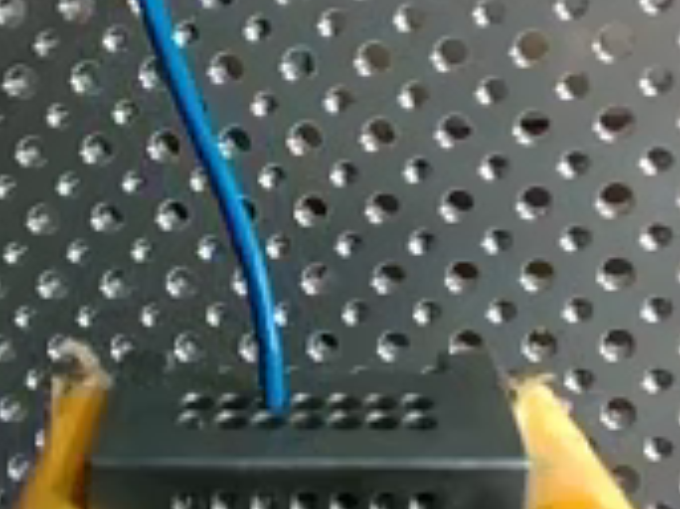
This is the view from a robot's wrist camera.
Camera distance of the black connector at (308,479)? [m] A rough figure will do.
about 0.11 metres

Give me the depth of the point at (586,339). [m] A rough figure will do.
about 0.33 metres

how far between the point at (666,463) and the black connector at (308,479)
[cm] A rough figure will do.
about 25 centimetres

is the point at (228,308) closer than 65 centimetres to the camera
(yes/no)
yes

